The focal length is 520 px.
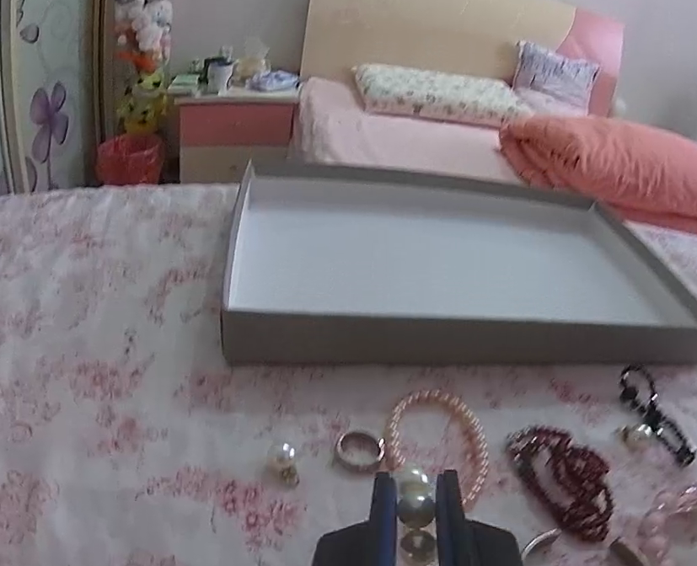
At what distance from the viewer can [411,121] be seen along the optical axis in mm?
1763

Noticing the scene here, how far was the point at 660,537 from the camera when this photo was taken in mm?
182

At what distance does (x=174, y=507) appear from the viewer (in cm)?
19.0

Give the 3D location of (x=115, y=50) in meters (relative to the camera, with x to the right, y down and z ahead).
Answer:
(-0.966, -0.969, 1.814)

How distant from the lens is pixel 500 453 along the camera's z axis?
23.1cm

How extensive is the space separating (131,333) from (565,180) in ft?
4.11

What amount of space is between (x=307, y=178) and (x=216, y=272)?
0.13 metres

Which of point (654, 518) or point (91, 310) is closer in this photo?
point (654, 518)

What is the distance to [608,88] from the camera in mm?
2193

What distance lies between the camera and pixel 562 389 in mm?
274

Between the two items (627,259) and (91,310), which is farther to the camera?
(627,259)

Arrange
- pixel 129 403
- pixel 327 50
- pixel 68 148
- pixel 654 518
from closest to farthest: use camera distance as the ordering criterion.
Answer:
pixel 654 518 → pixel 129 403 → pixel 68 148 → pixel 327 50

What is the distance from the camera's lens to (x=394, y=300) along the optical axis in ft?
1.07

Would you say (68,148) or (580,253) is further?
(68,148)

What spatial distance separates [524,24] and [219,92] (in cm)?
134.7

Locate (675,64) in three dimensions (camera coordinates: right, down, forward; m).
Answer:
(1.716, -1.290, 2.256)

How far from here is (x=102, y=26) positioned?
5.953 ft

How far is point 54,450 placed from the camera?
0.20m

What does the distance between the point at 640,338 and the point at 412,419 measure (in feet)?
0.52

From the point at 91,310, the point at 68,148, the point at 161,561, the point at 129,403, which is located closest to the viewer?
the point at 161,561

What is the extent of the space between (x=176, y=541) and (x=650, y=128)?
1.66 meters

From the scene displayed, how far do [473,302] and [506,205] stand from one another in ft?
0.52

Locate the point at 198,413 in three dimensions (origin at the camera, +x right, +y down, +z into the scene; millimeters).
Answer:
(-73, 60, 235)
